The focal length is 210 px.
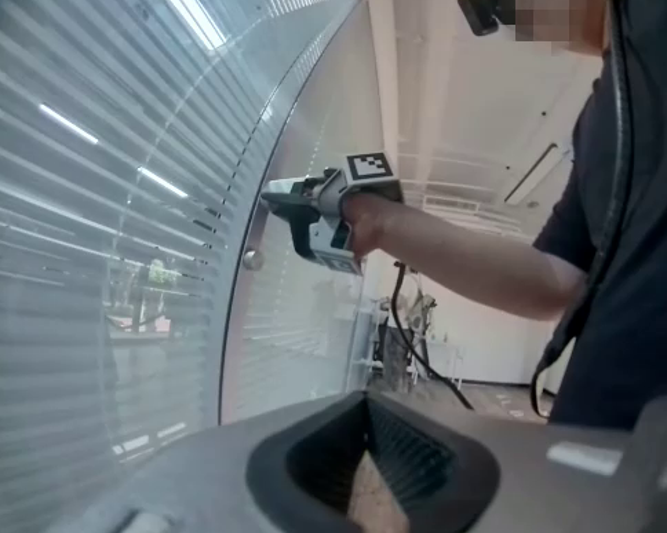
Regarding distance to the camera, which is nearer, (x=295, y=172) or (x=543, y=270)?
(x=543, y=270)

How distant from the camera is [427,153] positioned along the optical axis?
2.675m

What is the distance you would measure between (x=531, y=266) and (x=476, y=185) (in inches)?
142.50

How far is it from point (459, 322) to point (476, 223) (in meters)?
1.671

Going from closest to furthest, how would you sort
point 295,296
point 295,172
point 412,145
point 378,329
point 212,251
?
point 212,251 < point 295,172 < point 295,296 < point 378,329 < point 412,145

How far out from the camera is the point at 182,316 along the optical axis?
22.8 cm

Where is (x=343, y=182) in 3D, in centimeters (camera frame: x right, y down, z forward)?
(1.2, -10.4, 25.0)

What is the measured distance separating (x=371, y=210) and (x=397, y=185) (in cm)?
4.7

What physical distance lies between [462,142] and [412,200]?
122.3cm

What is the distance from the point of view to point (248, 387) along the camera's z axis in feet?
1.114

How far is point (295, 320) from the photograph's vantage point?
1.730 feet

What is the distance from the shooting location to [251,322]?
34.9 centimetres

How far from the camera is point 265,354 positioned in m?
0.398

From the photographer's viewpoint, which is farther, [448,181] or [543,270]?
[448,181]

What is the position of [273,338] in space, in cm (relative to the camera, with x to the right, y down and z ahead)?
(-13.1, 15.2, 42.6)

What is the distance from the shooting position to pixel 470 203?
3.051 metres

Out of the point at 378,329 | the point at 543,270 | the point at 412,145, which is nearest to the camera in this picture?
the point at 543,270

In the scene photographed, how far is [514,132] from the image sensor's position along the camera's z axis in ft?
5.958

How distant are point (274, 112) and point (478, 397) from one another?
361.0 centimetres

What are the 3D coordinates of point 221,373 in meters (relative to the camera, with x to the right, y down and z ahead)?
(-0.172, 0.157, 0.270)

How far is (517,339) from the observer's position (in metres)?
2.688

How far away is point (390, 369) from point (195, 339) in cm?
188.5

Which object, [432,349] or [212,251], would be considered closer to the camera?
[212,251]
